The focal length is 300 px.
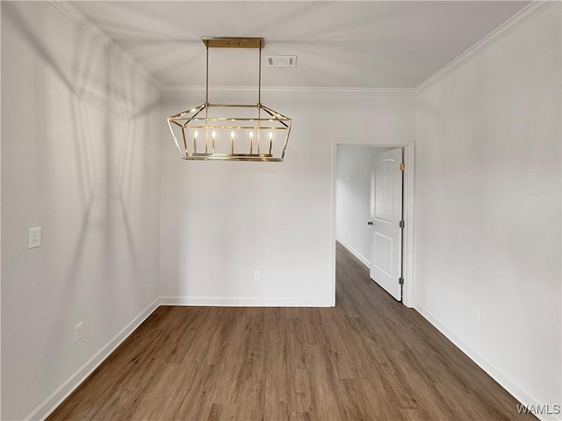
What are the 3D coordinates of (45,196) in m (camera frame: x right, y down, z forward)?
(-1.48, -0.09, 1.87)

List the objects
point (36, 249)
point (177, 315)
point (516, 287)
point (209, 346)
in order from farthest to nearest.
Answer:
point (177, 315) → point (209, 346) → point (516, 287) → point (36, 249)

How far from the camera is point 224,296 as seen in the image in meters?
3.76

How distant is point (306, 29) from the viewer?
7.56 feet

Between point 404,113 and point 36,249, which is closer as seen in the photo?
point 36,249

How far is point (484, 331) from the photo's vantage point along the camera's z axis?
8.14 ft

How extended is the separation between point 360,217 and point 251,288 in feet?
11.3

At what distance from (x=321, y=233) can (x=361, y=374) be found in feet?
5.56

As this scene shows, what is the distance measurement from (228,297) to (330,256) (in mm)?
1385

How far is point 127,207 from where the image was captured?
295 centimetres

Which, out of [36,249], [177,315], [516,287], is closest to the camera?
[36,249]

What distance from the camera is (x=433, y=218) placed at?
3299 mm

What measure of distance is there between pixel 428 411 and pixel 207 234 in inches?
110

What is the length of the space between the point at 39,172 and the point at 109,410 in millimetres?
1588

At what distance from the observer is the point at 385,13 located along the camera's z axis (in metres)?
2.10

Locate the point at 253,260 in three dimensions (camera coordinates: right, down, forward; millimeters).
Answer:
(-348, 635, 3748)

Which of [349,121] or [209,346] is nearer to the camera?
[209,346]

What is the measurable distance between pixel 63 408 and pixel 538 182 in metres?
3.48

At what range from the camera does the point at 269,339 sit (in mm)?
2916

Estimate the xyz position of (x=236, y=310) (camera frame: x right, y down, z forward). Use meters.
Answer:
(-0.54, 1.22, 3.65)

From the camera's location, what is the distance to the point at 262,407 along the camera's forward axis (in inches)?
78.6

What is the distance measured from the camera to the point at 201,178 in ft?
12.2

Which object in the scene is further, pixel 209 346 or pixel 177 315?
pixel 177 315
